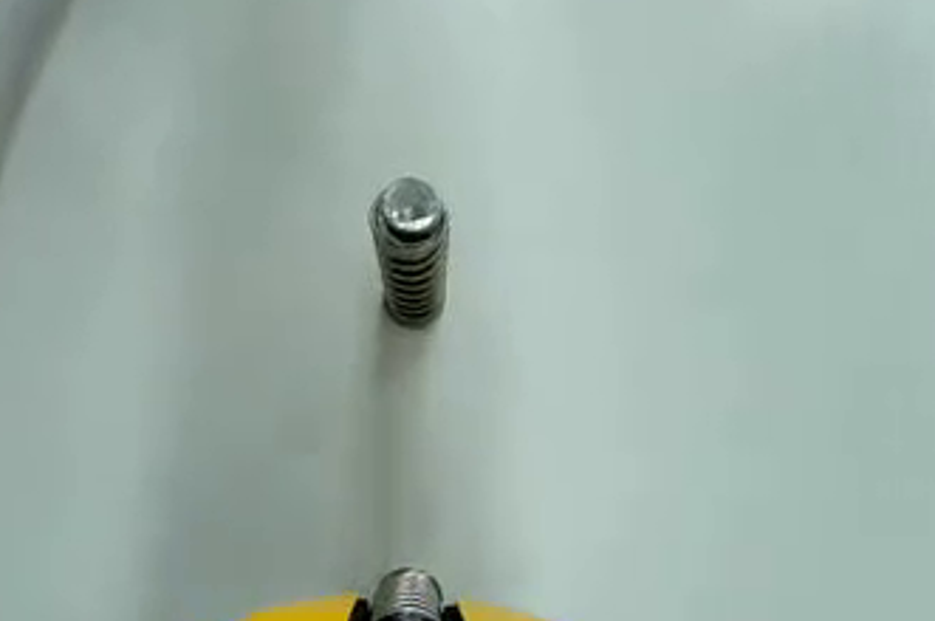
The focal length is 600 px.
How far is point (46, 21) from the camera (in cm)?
21.4
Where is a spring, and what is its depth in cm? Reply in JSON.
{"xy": [411, 224], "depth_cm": 11.2}
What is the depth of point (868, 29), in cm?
20.1
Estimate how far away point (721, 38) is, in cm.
19.6
